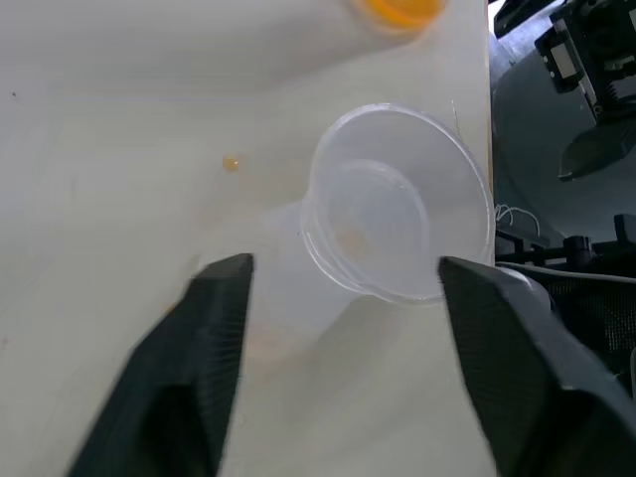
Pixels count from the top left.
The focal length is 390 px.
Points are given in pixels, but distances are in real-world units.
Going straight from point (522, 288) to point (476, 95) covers 32.1cm.
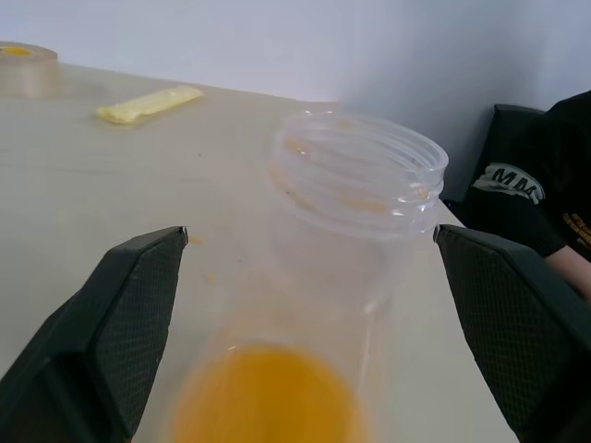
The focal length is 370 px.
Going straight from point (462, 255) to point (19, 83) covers 58.8cm.
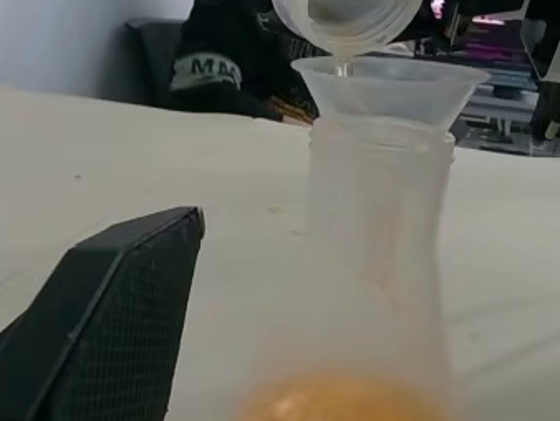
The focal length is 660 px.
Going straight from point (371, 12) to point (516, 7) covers 5.2cm.
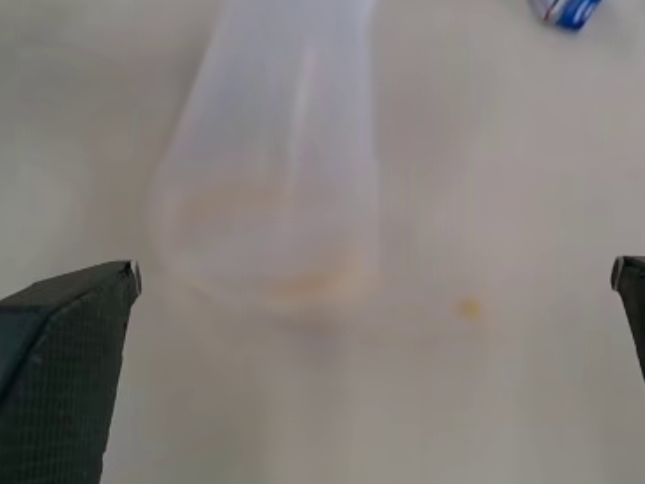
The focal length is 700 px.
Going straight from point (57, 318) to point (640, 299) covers 7.4cm.
